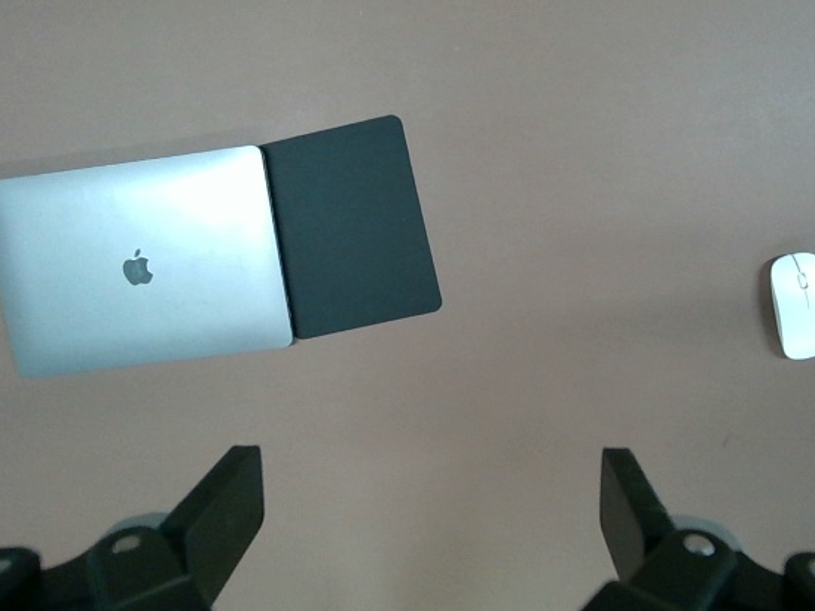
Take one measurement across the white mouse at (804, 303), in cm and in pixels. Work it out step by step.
Physical size ≈ 11.0 cm
Opposite edges: (795, 254), (814, 355)
Apparent size = √((814 - 795)² + (355 - 254)²) = 103 px
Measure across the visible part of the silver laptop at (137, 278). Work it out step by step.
Physical size ≈ 20.8 cm
Opposite edges: (122, 164), (149, 362)
Apparent size = √((149 - 122)² + (362 - 164)²) = 200 px
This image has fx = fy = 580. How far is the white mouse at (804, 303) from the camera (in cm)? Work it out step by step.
Distance from the camera = focal length · physical size / apparent size = 580 · 11.0 / 103 = 61.9 cm
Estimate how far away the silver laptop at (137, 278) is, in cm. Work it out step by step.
Distance from the camera = focal length · physical size / apparent size = 580 · 20.8 / 200 = 60.3 cm
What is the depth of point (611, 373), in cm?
61.6
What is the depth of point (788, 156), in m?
0.589
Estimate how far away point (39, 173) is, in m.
0.596
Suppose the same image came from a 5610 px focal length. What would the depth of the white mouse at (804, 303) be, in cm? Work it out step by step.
Distance from the camera = focal length · physical size / apparent size = 5610 · 11.0 / 103 = 599.1 cm
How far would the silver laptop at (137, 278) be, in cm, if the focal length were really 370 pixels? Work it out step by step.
Distance from the camera = focal length · physical size / apparent size = 370 · 20.8 / 200 = 38.5 cm
